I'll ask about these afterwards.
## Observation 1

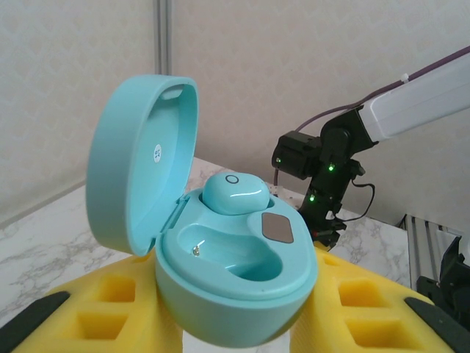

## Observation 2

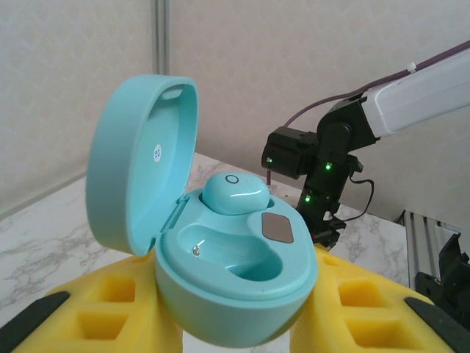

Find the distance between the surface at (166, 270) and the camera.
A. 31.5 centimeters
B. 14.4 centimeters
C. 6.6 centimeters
C
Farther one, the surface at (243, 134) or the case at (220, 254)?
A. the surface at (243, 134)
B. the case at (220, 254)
A
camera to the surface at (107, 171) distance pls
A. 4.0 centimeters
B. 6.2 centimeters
B
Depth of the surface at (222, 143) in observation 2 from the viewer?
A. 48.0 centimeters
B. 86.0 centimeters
B
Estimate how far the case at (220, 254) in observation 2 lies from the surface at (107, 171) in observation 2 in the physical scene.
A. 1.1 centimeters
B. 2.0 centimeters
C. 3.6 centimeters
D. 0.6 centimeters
C
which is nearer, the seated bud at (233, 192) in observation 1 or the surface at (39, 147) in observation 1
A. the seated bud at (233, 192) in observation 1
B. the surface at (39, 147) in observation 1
A
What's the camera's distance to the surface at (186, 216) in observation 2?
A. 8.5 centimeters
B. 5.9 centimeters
A
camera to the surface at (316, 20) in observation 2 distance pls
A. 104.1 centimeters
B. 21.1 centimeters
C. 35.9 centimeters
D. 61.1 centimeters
D
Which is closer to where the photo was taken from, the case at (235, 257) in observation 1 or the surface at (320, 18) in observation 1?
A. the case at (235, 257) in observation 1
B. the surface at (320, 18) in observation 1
A
